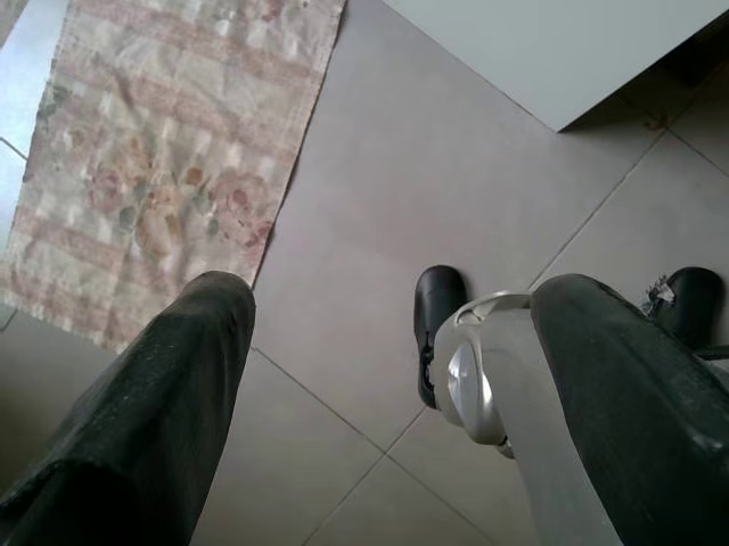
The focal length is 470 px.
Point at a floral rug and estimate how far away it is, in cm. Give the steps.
Pixel: (172, 148)
Edge pixels: (36, 121), (284, 190)
Size in the image = √((284 − 36)² + (190 − 121)²) = 257 px
Actual size ≈ 38.2 cm
Depth = focal length × actual size ÷ size in the image = 470 × 38.2 ÷ 257 = 69.9 cm
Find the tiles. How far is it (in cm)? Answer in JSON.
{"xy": [376, 172], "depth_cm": 62.7}
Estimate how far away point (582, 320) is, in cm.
8.2
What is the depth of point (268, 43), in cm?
62.0
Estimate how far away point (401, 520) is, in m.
0.679
